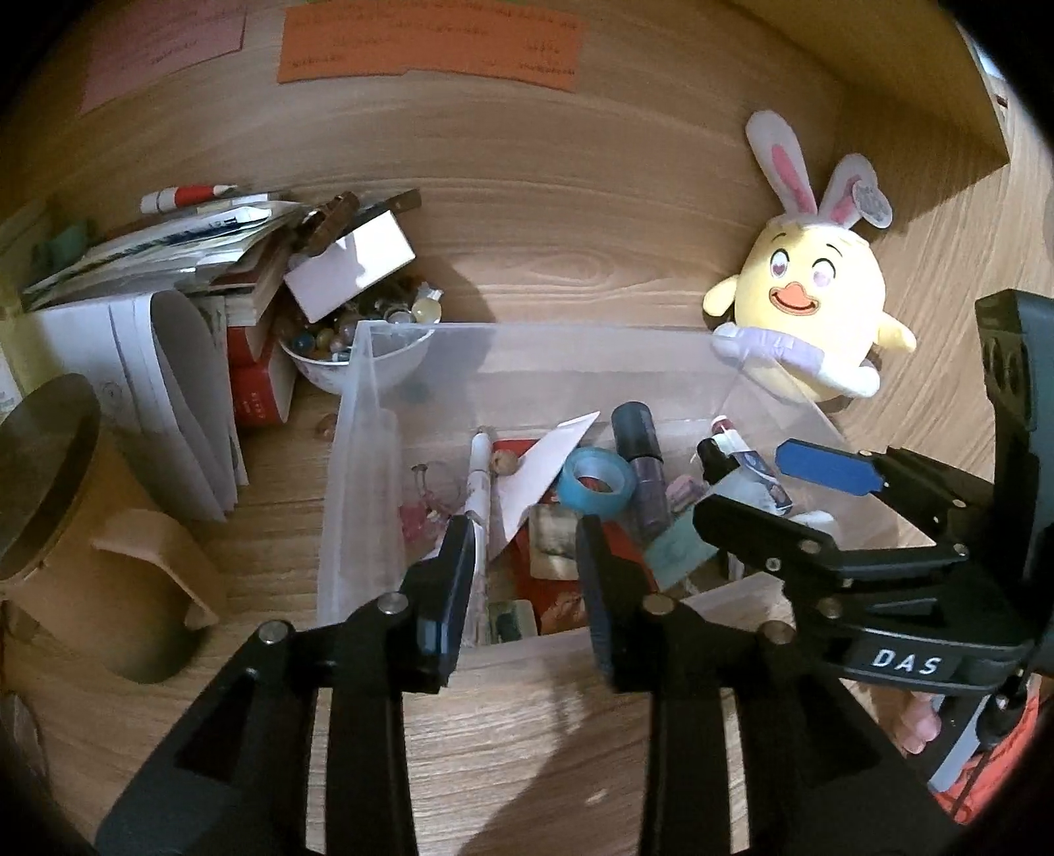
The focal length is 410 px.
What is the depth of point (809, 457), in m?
0.164
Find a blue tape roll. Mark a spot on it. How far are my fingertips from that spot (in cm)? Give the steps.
Where the fingertips would meet: at (525, 531), depth ≈ 13.1 cm
Blue tape roll: at (601, 465), depth ≈ 21.4 cm
Forward = object depth - fingertip depth = 21.4 - 13.1 = 8.3 cm
Right of the fingertips ≈ 4.0 cm
Down from the fingertips ≈ -1.4 cm
Straight-line distance = sqrt(forward^2 + right^2 + down^2) = sqrt(8.3^2 + 4.0^2 + (-1.4)^2) = 9.3 cm
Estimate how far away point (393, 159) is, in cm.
22.3
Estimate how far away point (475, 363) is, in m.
0.217
